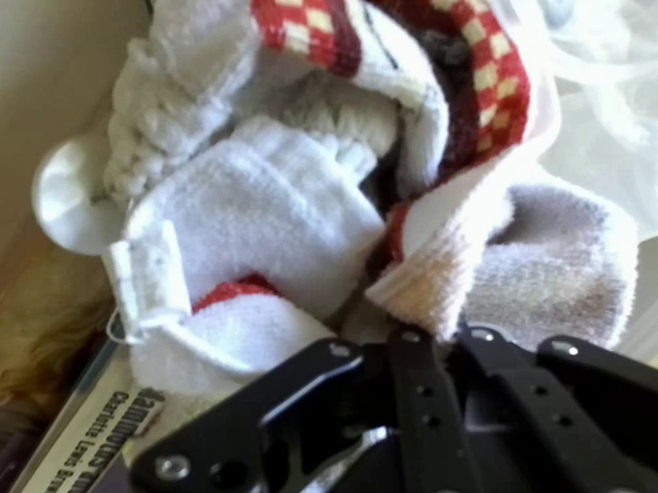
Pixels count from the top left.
- lens-to-spot at pixel <540, 261> distance: 5.5 inches
- the book seen at <101, 424> camera distance: 7.3 inches
- camera depth of the spot at pixel <438, 35>: 5.8 inches
- the spot at pixel <539, 68> depth estimate: 5.9 inches
- the spot at pixel <445, 256> distance from lens: 4.9 inches
- camera range to the spot at pixel <290, 350>: 5.2 inches
